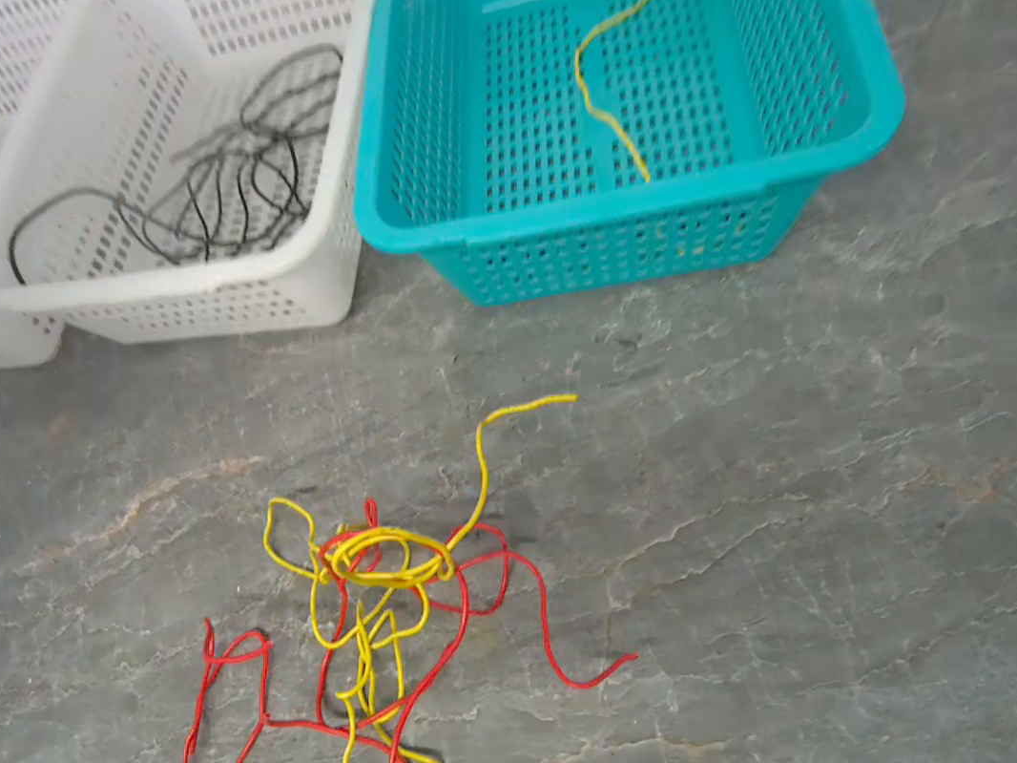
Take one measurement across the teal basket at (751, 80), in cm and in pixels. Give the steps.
Actual span ≈ 27.0 cm
Opposite edges: (364, 105), (903, 105)
Span in the image = 903 − 364 = 539 px
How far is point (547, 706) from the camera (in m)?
0.324
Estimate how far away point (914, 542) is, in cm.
31.0
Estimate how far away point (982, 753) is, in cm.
27.4
